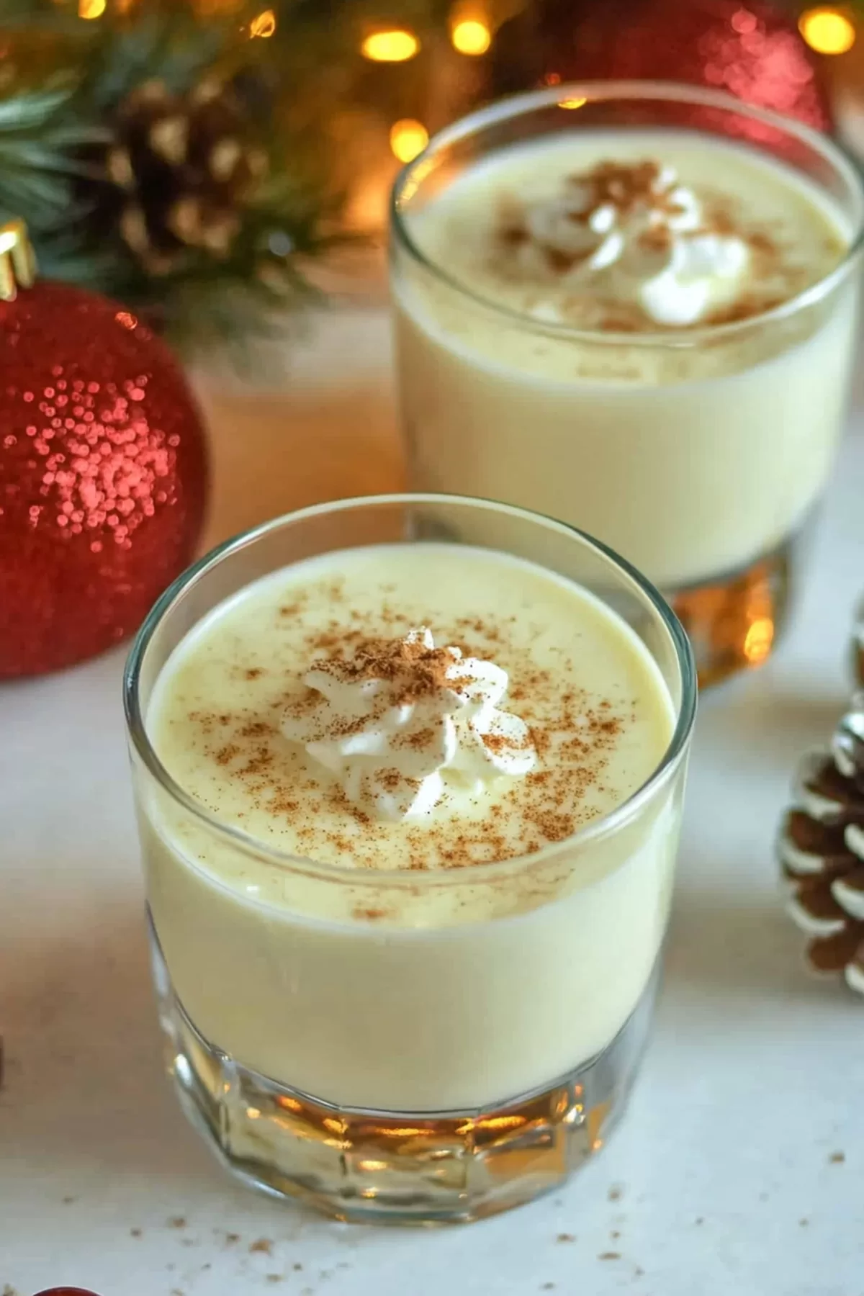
The estimated depth of the pine cone at x=180, y=173 from the camera is 0.512 meters.
A grasp on the clear drinking glass at x=415, y=967 requires a jaw opening of about 0.076 meters.
The longest visible dimension of the faceted glass base at x=397, y=1140 is 0.066 meters.
The depth of the faceted glass base at x=397, y=1140 is 0.382 meters.
The camera is separated from the glass rim at x=403, y=876 by 0.339 meters.
Physically, the glass rim at x=403, y=876 is about 0.083 meters in length.
